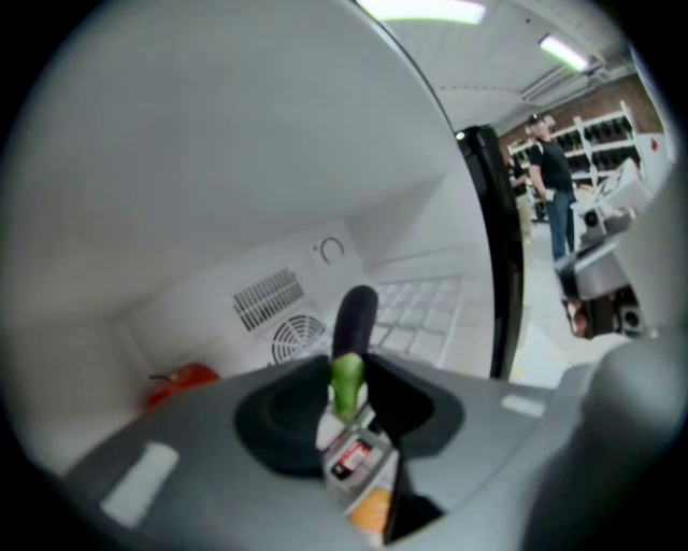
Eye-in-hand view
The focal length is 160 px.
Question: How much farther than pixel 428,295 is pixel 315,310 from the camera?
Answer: 30 mm

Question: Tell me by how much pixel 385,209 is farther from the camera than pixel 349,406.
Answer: 132 mm

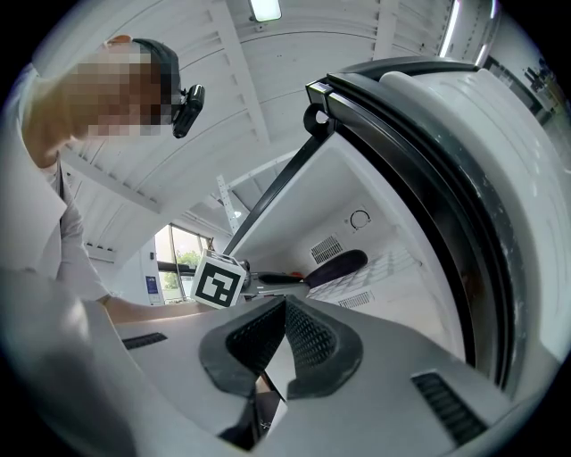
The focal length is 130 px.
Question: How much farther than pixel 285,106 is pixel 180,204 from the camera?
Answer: 320 mm

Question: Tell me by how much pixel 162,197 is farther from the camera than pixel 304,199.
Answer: 1359 mm

